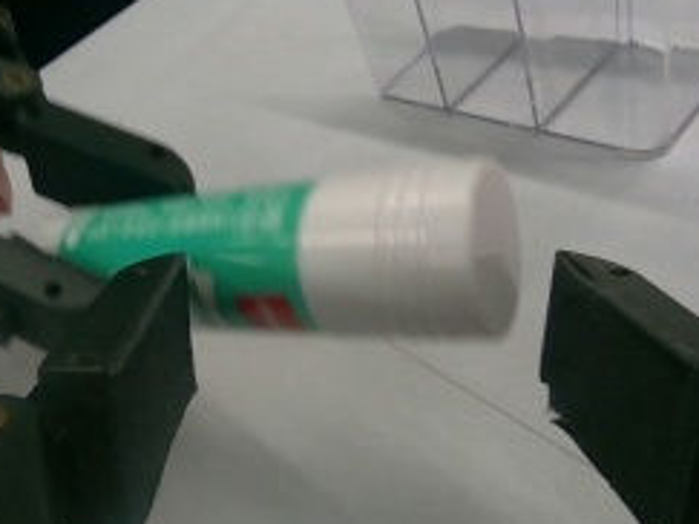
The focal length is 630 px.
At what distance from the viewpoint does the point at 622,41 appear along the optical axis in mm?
181

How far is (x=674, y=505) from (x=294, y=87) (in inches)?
11.14

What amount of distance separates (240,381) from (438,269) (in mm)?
122

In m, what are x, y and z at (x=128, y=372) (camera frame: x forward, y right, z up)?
(0.066, -0.024, -0.012)

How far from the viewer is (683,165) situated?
200 millimetres

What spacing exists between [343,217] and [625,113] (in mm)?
137

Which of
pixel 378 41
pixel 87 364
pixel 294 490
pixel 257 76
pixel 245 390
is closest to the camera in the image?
pixel 87 364

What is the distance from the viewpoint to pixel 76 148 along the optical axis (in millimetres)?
126

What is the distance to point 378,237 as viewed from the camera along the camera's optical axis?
99 millimetres

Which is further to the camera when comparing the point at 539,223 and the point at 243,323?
the point at 539,223

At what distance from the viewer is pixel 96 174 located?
5.11 inches

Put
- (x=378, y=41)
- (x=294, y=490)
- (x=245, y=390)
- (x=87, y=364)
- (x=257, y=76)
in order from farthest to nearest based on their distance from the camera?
(x=257, y=76) > (x=378, y=41) > (x=245, y=390) > (x=294, y=490) > (x=87, y=364)

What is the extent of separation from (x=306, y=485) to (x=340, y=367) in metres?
0.038

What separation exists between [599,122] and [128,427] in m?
0.190

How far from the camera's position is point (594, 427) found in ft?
0.281

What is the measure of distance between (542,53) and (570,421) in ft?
0.475

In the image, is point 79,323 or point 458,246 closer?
point 79,323

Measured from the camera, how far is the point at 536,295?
18.6cm

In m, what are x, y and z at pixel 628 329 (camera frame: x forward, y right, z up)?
(0.078, 0.034, -0.008)

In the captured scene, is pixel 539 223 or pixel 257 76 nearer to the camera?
pixel 539 223

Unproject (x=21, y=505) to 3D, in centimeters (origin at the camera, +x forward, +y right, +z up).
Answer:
(5.1, -2.8, -2.1)

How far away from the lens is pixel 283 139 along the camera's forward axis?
0.291m

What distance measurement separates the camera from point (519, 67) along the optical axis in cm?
21.3
